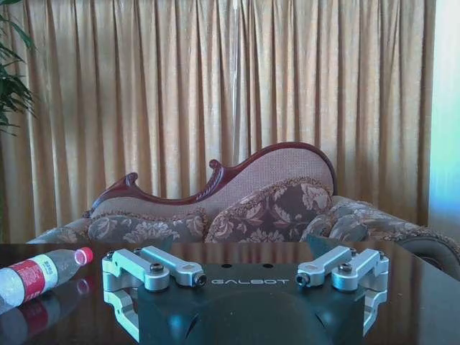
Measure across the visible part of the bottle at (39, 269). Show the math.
True size ≈ 5.9 cm
Edge pixels: (33, 257), (49, 289)
Size in the image = sqrt((49 - 33)^2 + (289 - 257)^2) = 36 px
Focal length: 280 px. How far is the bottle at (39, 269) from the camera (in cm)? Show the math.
Depth = focal length * true size / size in the image = 280 * 5.9 / 36 = 45.9 cm
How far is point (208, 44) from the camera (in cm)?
233.3
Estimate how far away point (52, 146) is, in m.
2.421
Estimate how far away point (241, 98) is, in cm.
236.7
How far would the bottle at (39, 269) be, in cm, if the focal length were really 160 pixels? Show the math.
Depth = focal length * true size / size in the image = 160 * 5.9 / 36 = 26.2 cm
